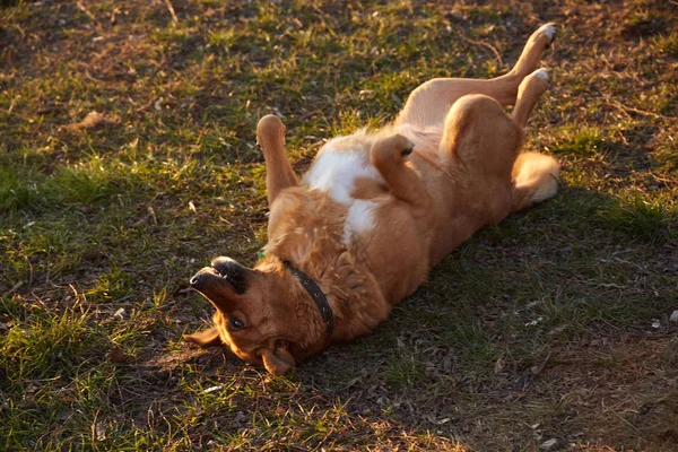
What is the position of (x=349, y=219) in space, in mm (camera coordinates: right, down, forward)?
(61, -35, 4598)

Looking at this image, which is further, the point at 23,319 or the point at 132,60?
the point at 132,60

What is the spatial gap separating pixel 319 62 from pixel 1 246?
327cm

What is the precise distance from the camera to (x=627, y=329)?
446 cm

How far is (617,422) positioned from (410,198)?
5.70 feet

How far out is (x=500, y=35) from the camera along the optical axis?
7.52m

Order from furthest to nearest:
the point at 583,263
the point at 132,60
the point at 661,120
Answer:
the point at 132,60, the point at 661,120, the point at 583,263

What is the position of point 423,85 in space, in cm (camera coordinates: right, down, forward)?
(64, -107, 615)

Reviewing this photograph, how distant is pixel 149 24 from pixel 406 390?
214 inches

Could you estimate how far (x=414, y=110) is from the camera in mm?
6047

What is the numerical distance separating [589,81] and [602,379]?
3.44 m

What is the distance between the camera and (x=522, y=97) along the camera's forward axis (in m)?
5.69

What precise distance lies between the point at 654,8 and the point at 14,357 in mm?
6124

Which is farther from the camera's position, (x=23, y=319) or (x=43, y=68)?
(x=43, y=68)

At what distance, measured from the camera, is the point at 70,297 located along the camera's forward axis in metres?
5.12

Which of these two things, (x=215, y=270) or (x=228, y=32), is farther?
(x=228, y=32)

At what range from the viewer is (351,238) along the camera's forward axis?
454cm

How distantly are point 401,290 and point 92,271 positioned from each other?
210cm

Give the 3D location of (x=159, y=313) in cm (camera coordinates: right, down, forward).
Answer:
(-110, 54, 498)

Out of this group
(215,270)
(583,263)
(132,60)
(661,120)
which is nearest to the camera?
(215,270)

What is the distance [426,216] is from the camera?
191 inches

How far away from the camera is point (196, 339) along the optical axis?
4484mm

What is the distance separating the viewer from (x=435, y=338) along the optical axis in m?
4.63
